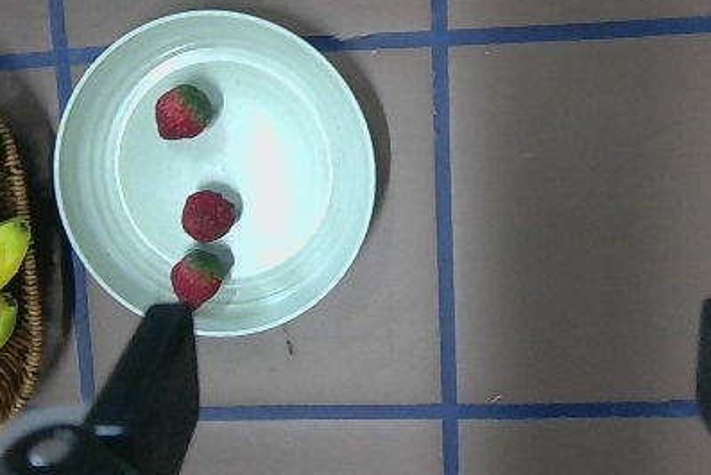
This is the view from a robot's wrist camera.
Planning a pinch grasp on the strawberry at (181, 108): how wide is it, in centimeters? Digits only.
3.1
